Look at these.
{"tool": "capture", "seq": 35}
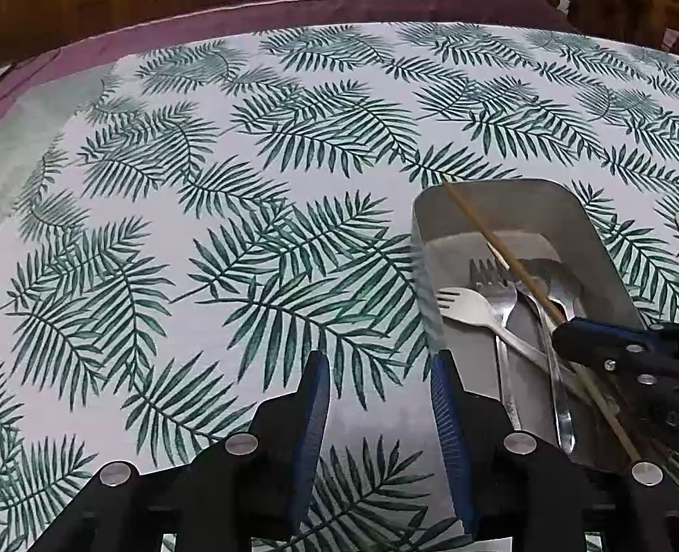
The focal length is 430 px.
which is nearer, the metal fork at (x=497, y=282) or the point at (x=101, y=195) the metal fork at (x=497, y=282)
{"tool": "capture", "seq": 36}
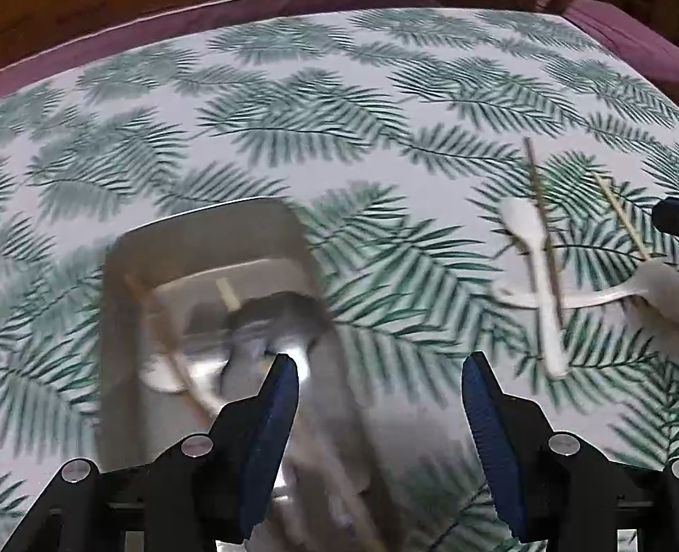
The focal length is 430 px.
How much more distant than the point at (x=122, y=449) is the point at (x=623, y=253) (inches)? 4.0 in
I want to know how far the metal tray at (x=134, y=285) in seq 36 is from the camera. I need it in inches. 9.9 in
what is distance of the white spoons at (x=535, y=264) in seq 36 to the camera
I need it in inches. 10.7 in
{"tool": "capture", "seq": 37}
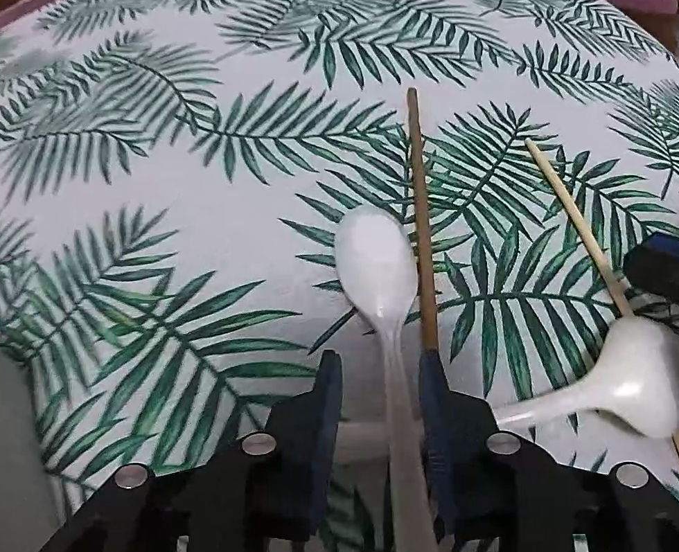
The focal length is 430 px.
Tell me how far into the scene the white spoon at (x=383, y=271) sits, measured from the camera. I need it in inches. 6.4 in
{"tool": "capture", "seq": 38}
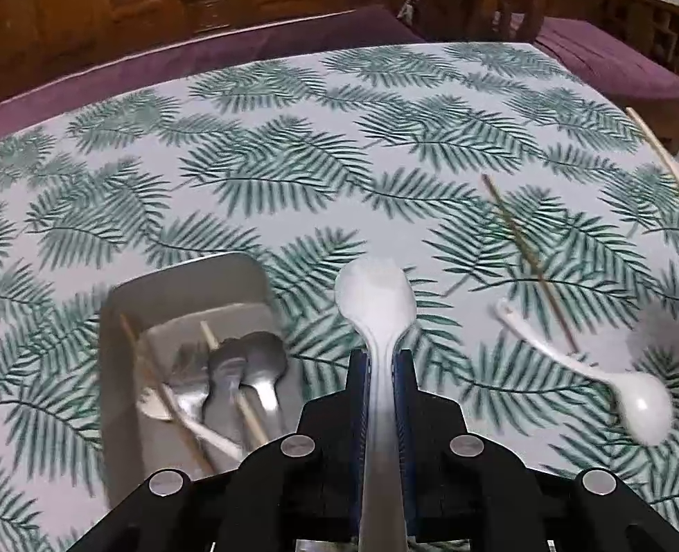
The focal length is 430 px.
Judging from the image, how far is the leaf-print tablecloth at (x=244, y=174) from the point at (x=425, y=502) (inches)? 15.9 in
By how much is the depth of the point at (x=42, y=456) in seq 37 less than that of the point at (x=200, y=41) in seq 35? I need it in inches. 19.0 in
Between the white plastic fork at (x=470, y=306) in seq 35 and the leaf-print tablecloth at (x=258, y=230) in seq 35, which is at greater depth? the leaf-print tablecloth
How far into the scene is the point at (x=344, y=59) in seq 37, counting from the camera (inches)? 9.7 in
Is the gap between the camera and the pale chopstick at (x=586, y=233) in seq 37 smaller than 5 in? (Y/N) N
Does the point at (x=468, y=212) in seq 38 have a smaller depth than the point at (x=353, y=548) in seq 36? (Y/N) N
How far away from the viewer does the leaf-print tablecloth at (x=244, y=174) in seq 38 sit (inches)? 16.9 in
